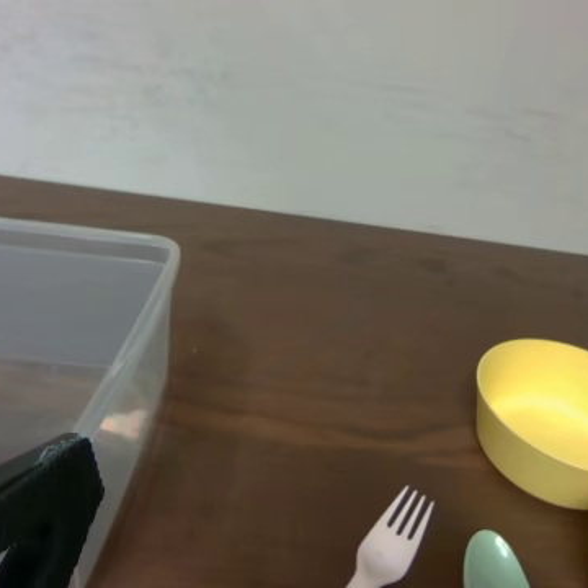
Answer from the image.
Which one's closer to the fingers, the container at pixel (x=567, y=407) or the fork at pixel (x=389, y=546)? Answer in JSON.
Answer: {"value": "fork"}
